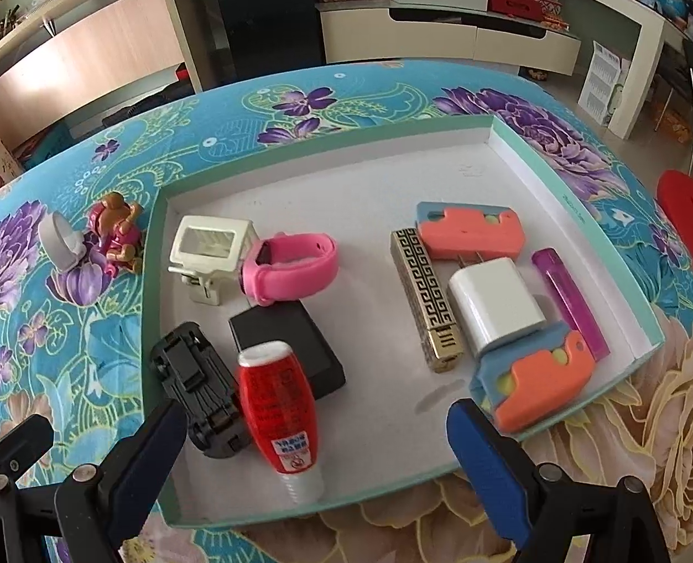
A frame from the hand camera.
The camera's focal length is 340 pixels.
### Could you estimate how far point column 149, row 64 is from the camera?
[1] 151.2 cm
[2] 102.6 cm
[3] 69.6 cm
[2] 102.6 cm

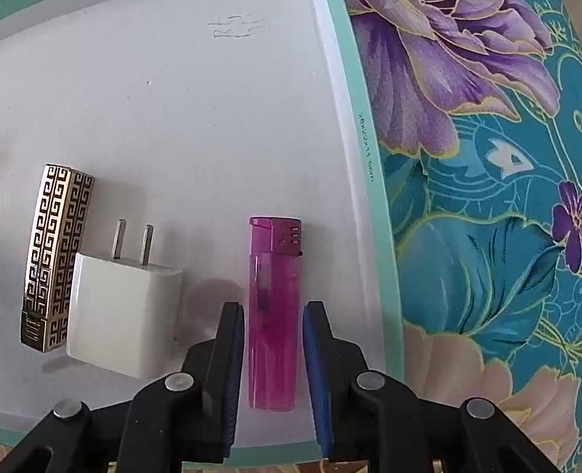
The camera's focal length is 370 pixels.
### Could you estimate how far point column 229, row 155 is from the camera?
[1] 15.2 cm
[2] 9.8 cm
[1] 15.2 cm

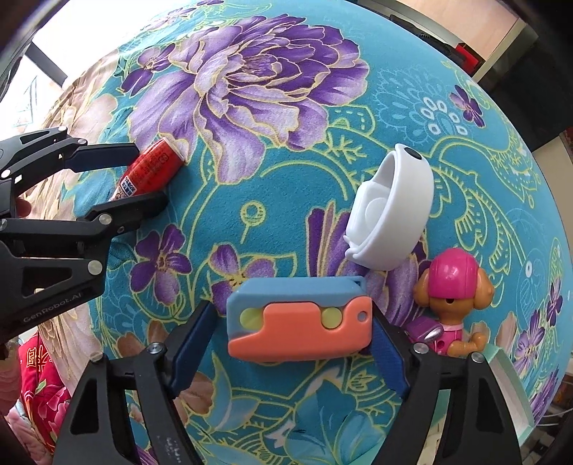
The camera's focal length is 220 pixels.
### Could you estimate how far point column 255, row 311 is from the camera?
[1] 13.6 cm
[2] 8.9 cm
[2] 8.9 cm

